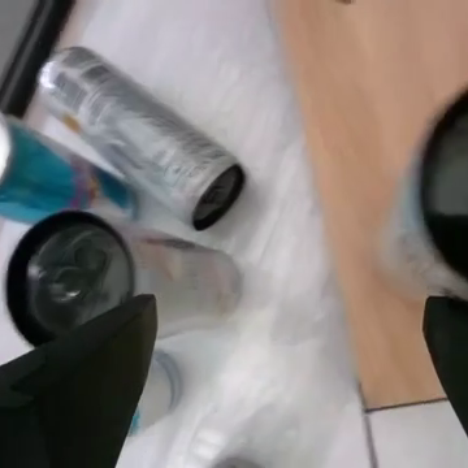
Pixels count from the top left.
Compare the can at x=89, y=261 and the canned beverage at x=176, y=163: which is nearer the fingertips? The can
